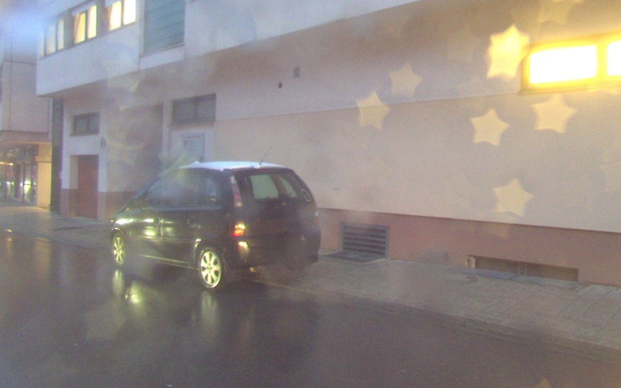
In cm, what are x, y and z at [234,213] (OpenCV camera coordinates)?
(-92, 23, 622)

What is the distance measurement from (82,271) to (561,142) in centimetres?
1682

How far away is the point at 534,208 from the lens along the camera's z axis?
668 centimetres

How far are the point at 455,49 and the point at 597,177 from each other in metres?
2.82

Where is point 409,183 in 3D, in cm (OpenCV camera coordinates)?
(167, -16, 815)

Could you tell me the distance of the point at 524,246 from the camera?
682 cm

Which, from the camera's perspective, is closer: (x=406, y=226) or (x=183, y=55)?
(x=406, y=226)

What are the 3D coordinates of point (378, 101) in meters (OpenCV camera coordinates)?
(1.22, -1.60, 8.58)

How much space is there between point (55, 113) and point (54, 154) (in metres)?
1.81

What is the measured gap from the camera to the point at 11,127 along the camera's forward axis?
22.9 meters

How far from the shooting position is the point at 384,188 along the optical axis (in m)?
8.49

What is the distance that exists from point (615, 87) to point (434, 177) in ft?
9.37

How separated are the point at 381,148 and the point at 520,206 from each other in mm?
2620

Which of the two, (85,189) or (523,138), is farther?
(85,189)

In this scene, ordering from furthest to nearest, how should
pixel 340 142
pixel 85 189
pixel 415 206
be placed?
pixel 85 189
pixel 340 142
pixel 415 206

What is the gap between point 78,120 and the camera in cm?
1791

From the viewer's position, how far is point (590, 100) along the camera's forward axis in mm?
6128

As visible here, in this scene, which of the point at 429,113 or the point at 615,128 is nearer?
the point at 615,128

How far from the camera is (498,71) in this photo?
7.01 m

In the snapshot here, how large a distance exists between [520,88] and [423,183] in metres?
2.11

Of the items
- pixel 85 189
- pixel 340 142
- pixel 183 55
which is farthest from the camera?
pixel 85 189

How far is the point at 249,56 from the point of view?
1103 centimetres

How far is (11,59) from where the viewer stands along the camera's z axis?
22692 mm
